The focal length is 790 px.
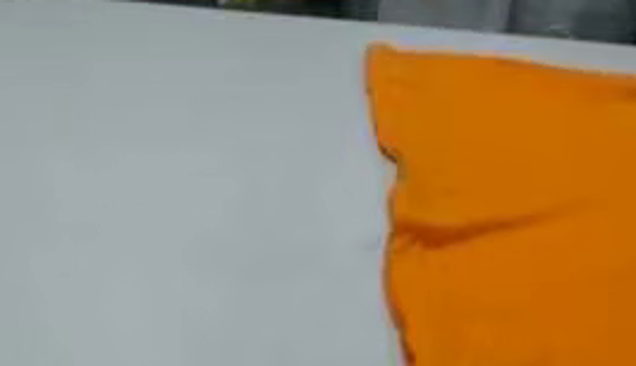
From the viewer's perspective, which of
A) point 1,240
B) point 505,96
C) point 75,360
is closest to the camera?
point 75,360

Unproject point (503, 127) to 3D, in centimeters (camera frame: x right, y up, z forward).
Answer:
(13.5, 3.9, 56.8)

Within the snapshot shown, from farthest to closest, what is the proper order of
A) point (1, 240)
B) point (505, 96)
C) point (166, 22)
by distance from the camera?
point (166, 22) → point (505, 96) → point (1, 240)

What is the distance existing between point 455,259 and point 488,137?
6.27 inches

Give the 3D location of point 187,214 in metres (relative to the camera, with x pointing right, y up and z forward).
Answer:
(-0.071, -0.018, 0.443)

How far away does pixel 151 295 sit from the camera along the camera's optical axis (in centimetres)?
37.7

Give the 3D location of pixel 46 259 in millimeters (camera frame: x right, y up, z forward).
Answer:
(-133, -38, 397)

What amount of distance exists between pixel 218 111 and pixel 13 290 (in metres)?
0.225

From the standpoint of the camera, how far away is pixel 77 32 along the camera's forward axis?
2.208 ft

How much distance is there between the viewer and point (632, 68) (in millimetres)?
716

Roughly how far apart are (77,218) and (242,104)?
0.180m

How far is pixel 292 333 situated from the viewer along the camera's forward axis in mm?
358

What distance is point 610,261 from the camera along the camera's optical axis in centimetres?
42.4

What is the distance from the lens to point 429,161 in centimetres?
51.1

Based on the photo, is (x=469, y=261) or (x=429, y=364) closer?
(x=429, y=364)

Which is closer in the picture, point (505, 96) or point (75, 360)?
point (75, 360)

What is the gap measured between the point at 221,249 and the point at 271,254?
26 mm

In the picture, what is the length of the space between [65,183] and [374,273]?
0.616 ft

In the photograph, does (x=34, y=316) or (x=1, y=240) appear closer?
(x=34, y=316)

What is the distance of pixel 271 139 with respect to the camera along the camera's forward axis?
0.528 meters

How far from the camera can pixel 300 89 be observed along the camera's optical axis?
1.991 ft

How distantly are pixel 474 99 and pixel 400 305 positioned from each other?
0.897 feet

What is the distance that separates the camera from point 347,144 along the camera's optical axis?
532mm
